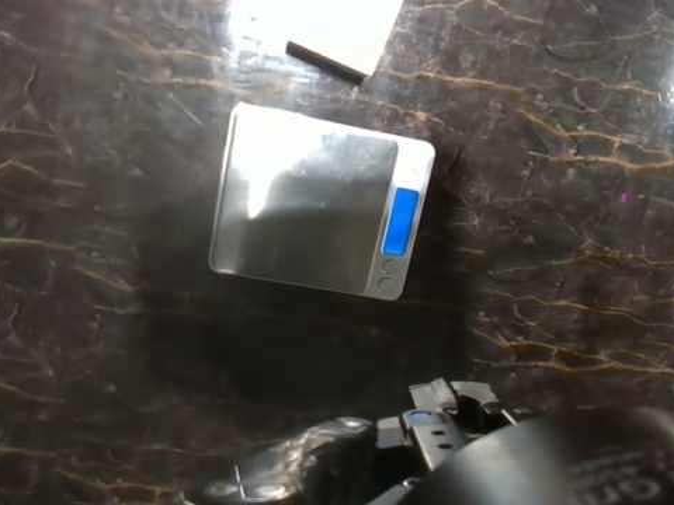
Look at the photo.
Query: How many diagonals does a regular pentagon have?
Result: A regular pentagon has five diagonals.
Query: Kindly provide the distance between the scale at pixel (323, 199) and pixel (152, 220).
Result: about 4.3 inches
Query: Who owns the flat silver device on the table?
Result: Can't tell from the photo.
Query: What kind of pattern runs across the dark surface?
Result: Thin golden-brown, marble-like veins.
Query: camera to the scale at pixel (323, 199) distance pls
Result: about 15.7 inches
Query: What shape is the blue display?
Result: A rectangle.
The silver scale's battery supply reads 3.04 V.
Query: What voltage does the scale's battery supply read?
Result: 3.04 V
